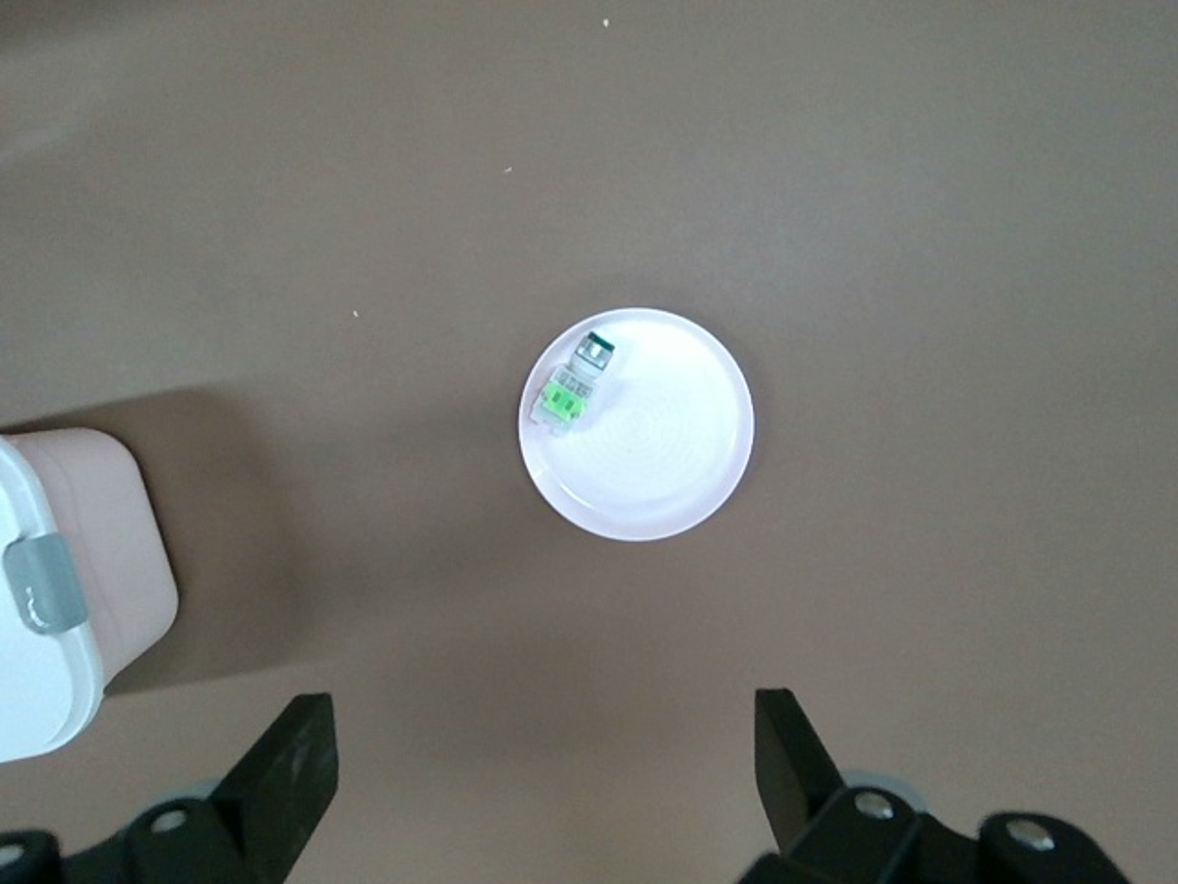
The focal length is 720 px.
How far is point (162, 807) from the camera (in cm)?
10.5
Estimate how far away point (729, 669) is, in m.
0.609
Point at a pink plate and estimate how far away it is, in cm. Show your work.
Location: (665, 463)
Endpoints: (518, 424), (753, 424)
Size in the image = 753 - 518 = 235 px
Real size ≈ 18.5 cm
Distance from the camera = focal length · real size / size in the image = 720 · 18.5 / 235 = 56.7 cm
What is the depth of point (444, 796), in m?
0.648
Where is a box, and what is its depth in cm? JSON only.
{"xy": [65, 588], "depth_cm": 46.8}
